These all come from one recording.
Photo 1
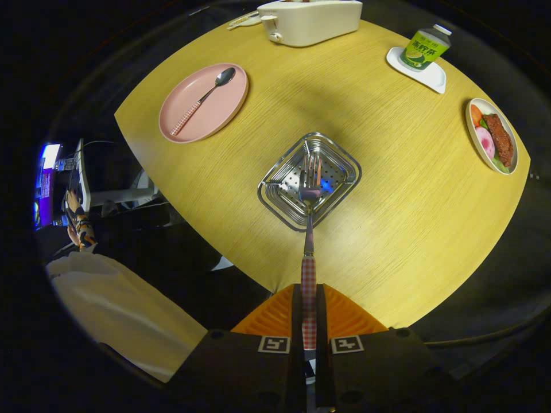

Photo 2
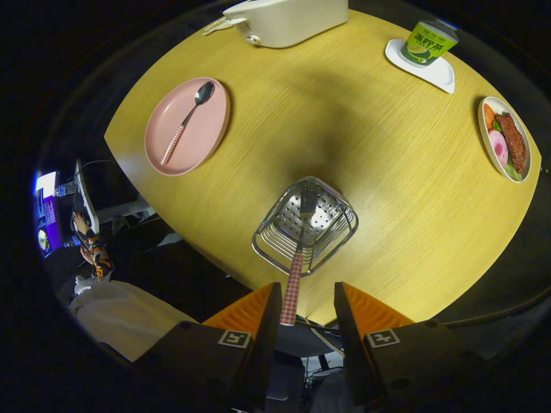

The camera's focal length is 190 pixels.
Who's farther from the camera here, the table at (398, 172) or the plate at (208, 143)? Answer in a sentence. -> The plate is farther.
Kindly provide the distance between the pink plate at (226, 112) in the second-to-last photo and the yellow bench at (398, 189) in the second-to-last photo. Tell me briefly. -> Close to 32.6 cm.
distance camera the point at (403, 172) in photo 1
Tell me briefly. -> About 24.4 cm from the camera.
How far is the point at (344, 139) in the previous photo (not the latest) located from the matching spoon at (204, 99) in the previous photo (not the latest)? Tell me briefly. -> Estimated: 28.1 cm.
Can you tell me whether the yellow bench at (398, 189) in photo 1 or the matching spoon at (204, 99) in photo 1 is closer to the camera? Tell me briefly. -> The yellow bench, it seems.
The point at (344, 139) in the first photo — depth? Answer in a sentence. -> I'd say 25.9 cm.
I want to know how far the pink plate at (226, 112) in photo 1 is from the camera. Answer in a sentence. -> It's about 28.5 cm away.
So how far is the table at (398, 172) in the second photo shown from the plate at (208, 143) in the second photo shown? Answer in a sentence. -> It's about 29.6 cm.
